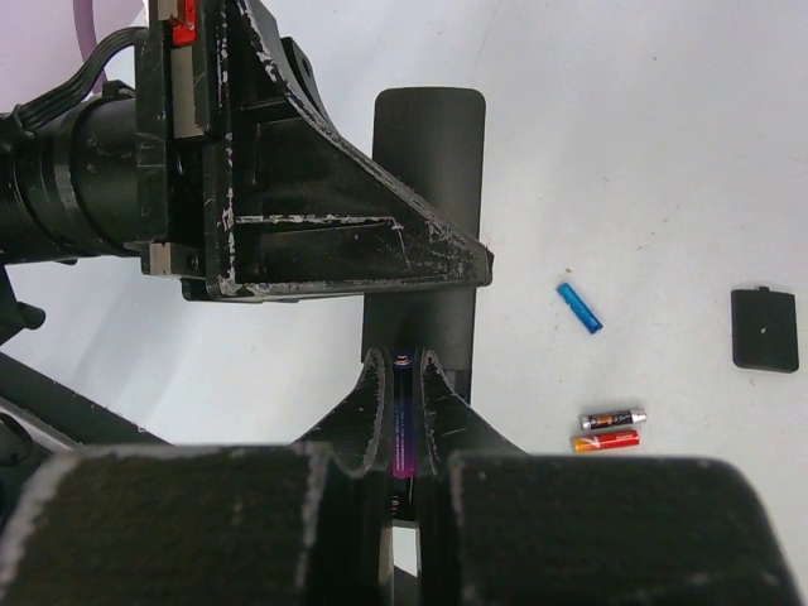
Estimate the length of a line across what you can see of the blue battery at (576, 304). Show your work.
Physical span ≈ 4.4 cm
Endpoints: (560, 284), (597, 330)
Apparent span = √((597 − 560)² + (330 − 284)²) = 59 px
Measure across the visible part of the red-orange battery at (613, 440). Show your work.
Physical span ≈ 4.3 cm
Endpoints: (574, 445), (639, 437)
Apparent span = √((639 − 574)² + (445 − 437)²) = 65 px
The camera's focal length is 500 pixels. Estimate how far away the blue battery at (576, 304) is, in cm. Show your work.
Distance = focal length × physical span / apparent span = 500 × 4.4 / 59 = 37.3 cm
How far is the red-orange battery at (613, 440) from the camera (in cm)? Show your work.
Distance = focal length × physical span / apparent span = 500 × 4.3 / 65 = 33.1 cm
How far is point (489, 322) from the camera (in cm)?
38.3
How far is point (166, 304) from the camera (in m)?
0.449
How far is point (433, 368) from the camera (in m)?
0.128
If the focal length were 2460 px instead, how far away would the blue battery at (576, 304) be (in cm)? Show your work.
Distance = focal length × physical span / apparent span = 2460 × 4.4 / 59 = 183.5 cm
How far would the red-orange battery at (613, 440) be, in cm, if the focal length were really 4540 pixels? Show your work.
Distance = focal length × physical span / apparent span = 4540 × 4.3 / 65 = 300.3 cm
